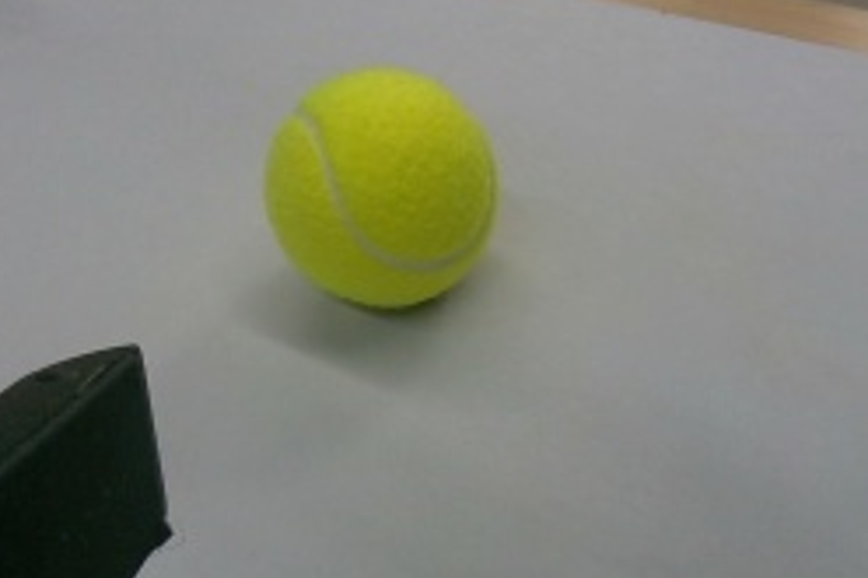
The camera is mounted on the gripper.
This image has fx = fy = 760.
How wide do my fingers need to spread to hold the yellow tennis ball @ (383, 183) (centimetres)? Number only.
6.3

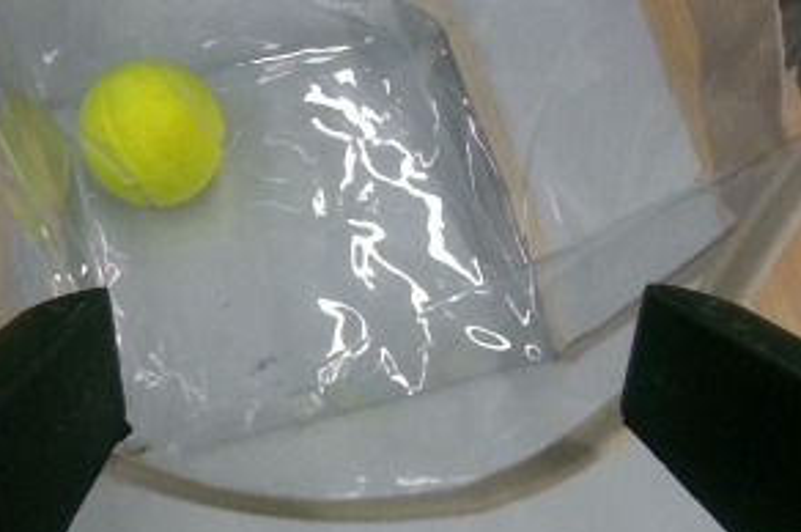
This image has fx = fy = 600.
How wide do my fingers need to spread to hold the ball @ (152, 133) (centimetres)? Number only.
6.8

